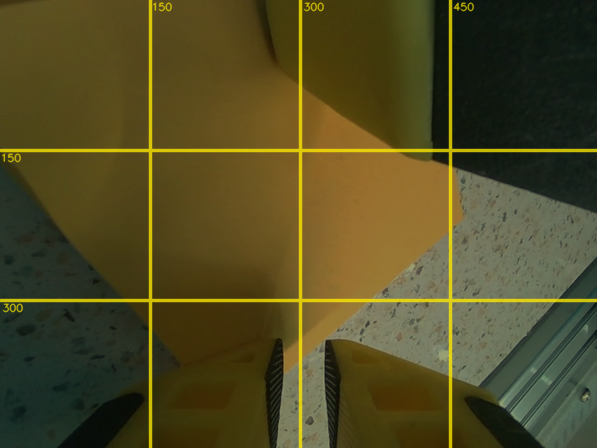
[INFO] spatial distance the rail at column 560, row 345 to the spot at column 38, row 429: 25.5cm
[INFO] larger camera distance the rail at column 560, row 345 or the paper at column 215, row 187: The rail
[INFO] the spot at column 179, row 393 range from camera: 6.4cm
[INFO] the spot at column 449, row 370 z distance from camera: 15.1cm
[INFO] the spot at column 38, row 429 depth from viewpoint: 7.2cm
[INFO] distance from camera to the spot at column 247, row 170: 7.9cm
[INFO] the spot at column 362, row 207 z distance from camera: 10.0cm
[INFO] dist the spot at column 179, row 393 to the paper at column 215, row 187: 4.0cm
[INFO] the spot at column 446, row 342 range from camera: 14.4cm
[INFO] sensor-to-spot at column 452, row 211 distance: 12.2cm
